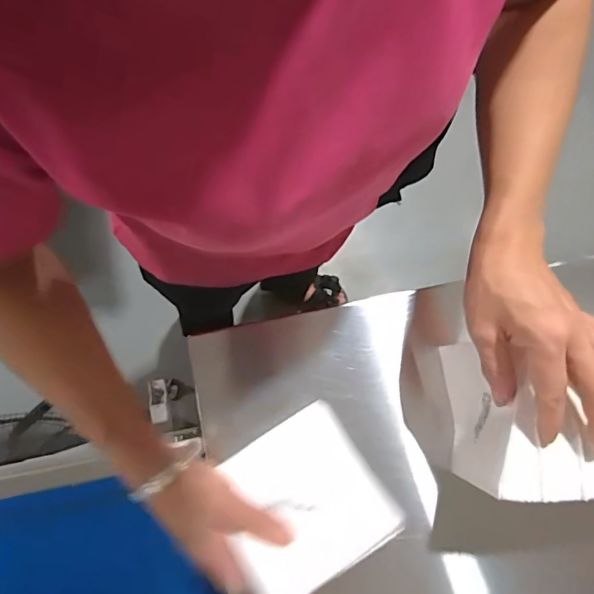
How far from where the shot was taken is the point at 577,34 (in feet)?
1.144

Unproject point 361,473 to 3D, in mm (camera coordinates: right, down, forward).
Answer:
(52, 145, 402)

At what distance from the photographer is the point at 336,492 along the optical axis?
15.53 inches

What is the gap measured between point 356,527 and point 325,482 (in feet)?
0.132

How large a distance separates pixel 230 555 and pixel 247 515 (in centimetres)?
3.0

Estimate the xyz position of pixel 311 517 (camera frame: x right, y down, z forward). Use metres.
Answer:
(0.011, 0.173, 0.384)

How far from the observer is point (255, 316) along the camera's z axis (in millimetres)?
1338

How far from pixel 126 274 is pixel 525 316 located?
113.4 cm

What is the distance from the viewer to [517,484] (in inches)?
13.72

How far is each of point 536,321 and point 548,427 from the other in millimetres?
83

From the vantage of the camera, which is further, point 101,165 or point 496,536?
point 496,536

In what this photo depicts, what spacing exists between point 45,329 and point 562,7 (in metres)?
0.453

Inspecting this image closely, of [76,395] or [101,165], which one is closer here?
[101,165]

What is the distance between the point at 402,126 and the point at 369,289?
112.0 cm

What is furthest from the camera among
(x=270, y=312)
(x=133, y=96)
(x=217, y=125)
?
(x=270, y=312)

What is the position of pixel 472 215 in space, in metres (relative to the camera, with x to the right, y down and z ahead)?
(0.476, -0.224, 1.309)

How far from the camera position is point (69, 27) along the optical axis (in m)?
0.156

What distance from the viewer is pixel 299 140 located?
228 millimetres

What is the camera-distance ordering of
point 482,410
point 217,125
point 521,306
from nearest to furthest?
point 217,125, point 521,306, point 482,410

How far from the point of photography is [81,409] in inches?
14.57

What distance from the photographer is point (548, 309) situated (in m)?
0.324

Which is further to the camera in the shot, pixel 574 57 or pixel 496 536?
pixel 496 536

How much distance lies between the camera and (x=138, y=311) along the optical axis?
1288mm
